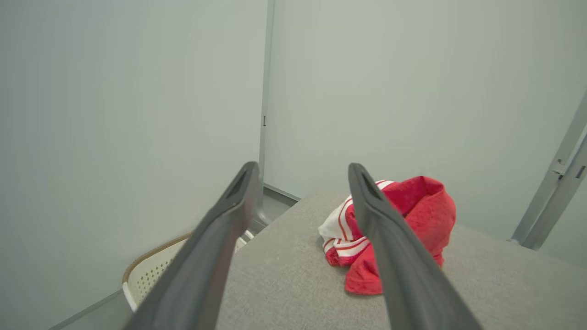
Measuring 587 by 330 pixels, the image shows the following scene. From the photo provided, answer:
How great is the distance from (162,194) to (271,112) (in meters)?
0.575

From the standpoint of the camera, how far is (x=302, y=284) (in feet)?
0.955

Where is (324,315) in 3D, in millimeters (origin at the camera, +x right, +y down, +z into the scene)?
(37, 184, 255)

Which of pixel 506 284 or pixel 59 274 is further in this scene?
pixel 59 274

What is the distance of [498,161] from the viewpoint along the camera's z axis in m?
0.618

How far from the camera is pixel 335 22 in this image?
753 millimetres

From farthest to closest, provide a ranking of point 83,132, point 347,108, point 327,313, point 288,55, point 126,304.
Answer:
point 288,55
point 347,108
point 126,304
point 83,132
point 327,313

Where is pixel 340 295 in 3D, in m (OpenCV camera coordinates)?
(0.060, 0.175, 0.278)

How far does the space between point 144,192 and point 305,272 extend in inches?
15.84

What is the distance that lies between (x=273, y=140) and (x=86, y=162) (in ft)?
2.284

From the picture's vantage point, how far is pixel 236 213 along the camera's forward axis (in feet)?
0.259

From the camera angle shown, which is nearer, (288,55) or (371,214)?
(371,214)

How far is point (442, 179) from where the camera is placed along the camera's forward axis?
70.2cm

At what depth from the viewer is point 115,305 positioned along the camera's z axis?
1.589 feet

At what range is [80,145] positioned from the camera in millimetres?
372

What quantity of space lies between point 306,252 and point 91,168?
1.351 feet

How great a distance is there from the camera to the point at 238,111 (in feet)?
2.153
